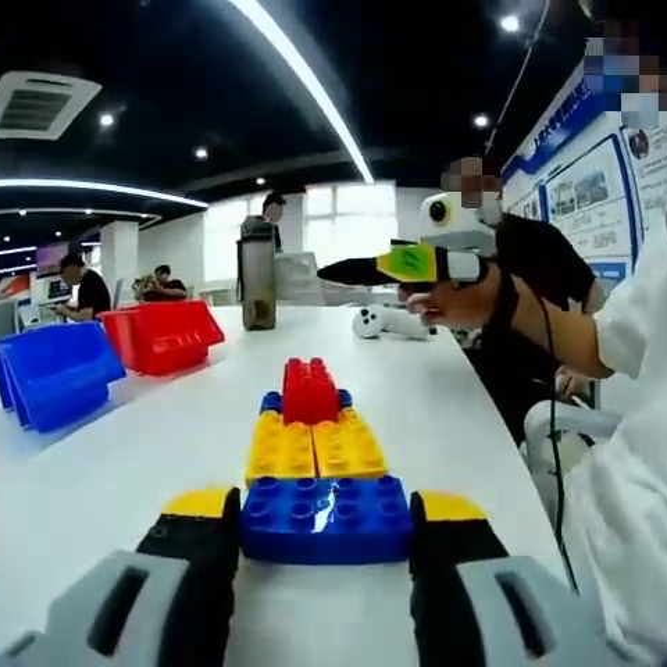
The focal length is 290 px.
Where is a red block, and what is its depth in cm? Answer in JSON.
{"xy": [310, 389], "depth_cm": 16.6}
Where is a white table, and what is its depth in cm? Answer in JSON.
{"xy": [128, 473], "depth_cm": 14.4}
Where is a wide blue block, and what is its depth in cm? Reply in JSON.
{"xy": [325, 535], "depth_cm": 8.8}
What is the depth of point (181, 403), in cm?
24.7
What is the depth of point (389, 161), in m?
3.689
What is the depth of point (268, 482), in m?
0.113
